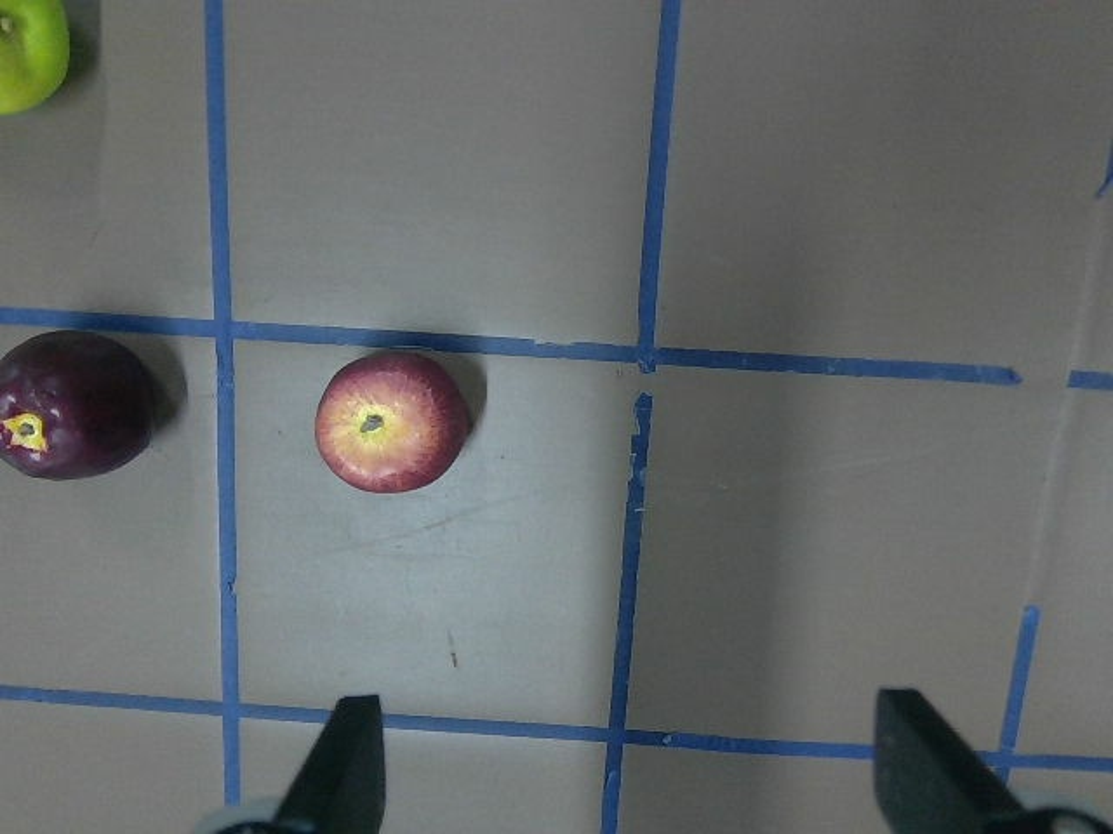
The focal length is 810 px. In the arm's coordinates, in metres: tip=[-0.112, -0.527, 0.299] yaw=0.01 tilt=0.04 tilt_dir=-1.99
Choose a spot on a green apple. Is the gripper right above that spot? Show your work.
Green apple: pixel (44, 47)
Going straight down, the gripper lands at: (596, 438)
Error right in the image: about -0.268 m
Error up in the image: about 0.210 m
Image right, in the arm's axes = (cos(yaw), sin(yaw)) = (cos(0.01), sin(0.01)) = (1.000, 0.010)
Image up, in the arm's axes = (-sin(yaw), cos(yaw)) = (-0.010, 1.000)
Move = error right * image right + error up * image up = -0.268 * (1.000, 0.010) + 0.210 * (-0.010, 1.000) = (-0.270, 0.207) m
New position = tip + move = (-0.112, -0.527) + (-0.270, 0.207) = (-0.382, -0.320) m
Distance to move = sqrt((-0.270)^2 + 0.207^2) = 0.340 m
Lined up (within 0.02 m)? 0.340 >= 0.02, so no
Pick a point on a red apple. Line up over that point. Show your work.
Red apple: pixel (392, 426)
Going straight down, the gripper lands at: (596, 438)
Error right in the image: about -0.102 m
Error up in the image: about 0.019 m
Image right, in the arm's axes = (cos(yaw), sin(yaw)) = (cos(0.01), sin(0.01)) = (1.000, 0.010)
Image up, in the arm's axes = (-sin(yaw), cos(yaw)) = (-0.010, 1.000)
Move = error right * image right + error up * image up = -0.102 * (1.000, 0.010) + 0.019 * (-0.010, 1.000) = (-0.102, 0.018) m
New position = tip + move = (-0.112, -0.527) + (-0.102, 0.018) = (-0.214, -0.509) m
Distance to move = sqrt((-0.102)^2 + 0.018^2) = 0.104 m
Lined up to begin with (within 0.02 m)? 0.104 >= 0.02, so no
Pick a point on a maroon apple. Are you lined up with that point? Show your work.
Maroon apple: pixel (75, 390)
Going straight down, the gripper lands at: (596, 438)
Error right in the image: about -0.259 m
Error up in the image: about 0.042 m
Image right, in the arm's axes = (cos(yaw), sin(yaw)) = (cos(0.01), sin(0.01)) = (1.000, 0.010)
Image up, in the arm's axes = (-sin(yaw), cos(yaw)) = (-0.010, 1.000)
Move = error right * image right + error up * image up = -0.259 * (1.000, 0.010) + 0.042 * (-0.010, 1.000) = (-0.259, 0.039) m
New position = tip + move = (-0.112, -0.527) + (-0.259, 0.039) = (-0.371, -0.488) m
Distance to move = sqrt((-0.259)^2 + 0.039^2) = 0.262 m
Lined up (within 0.02 m)? 0.262 >= 0.02, so no
